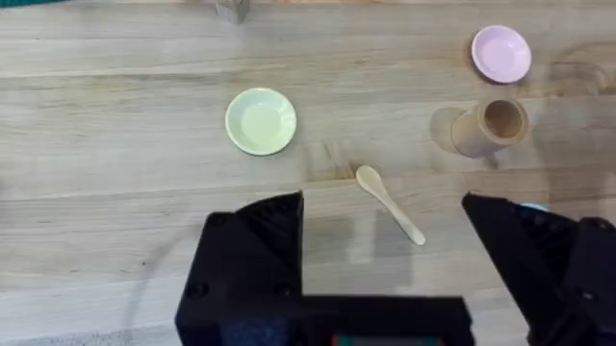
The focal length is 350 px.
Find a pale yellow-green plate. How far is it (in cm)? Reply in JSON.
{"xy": [260, 121], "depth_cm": 40.4}
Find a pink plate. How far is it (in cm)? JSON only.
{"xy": [501, 53], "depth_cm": 45.4}
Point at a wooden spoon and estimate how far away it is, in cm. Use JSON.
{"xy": [389, 203], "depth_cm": 40.1}
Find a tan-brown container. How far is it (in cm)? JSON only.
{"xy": [491, 125], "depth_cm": 40.7}
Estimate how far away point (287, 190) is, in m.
0.395
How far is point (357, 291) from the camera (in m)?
0.383
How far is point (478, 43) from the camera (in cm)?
44.9
